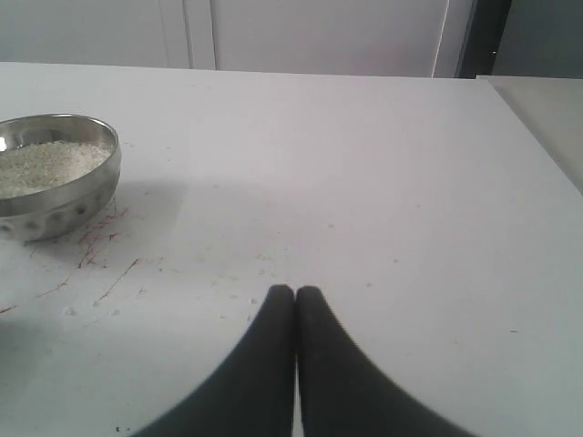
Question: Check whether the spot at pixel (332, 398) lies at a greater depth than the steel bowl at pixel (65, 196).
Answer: No.

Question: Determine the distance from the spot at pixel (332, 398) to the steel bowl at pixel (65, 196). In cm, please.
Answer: About 34.2 centimeters, straight-line.

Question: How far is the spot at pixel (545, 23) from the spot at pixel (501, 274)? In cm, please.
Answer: Roughly 81.3 centimeters in a straight line.

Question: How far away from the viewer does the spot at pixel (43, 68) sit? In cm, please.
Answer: 72.8 centimeters from the camera.

